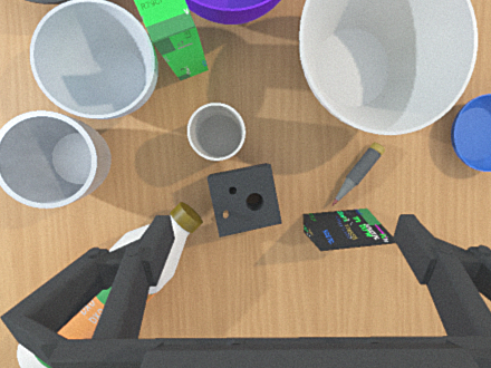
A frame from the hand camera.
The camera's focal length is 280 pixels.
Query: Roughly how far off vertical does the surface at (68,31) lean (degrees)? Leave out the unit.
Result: 18
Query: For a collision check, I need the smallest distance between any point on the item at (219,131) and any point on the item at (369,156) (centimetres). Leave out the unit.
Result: 12.1
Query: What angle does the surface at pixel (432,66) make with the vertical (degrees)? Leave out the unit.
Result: 24
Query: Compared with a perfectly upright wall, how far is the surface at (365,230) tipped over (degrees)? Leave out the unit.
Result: 19
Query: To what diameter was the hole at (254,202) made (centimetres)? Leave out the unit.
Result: 1.8
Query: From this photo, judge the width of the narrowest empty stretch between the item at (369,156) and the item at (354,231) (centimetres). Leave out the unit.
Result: 0.9
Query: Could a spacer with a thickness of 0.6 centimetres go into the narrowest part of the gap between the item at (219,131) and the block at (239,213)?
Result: Yes
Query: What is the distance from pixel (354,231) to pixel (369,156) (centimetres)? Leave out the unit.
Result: 8.4
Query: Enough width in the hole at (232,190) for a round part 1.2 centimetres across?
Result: No
